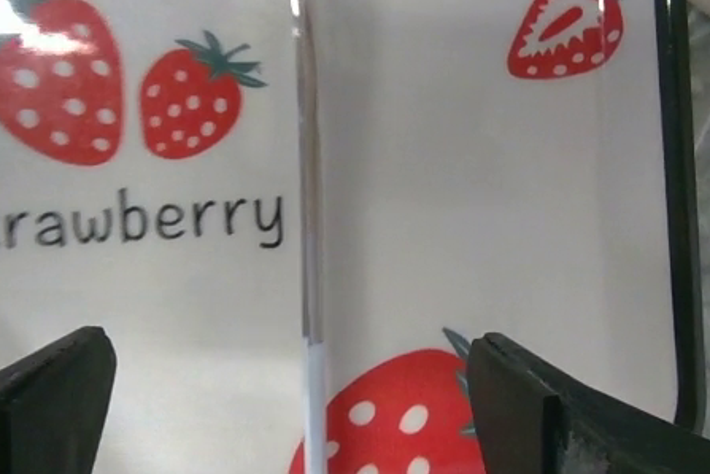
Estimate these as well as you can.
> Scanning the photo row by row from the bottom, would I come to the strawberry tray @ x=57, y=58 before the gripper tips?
no
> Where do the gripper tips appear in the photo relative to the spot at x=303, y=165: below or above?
below
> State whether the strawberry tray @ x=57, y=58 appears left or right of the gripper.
left
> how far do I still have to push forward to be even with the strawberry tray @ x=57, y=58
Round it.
around 11 centimetres
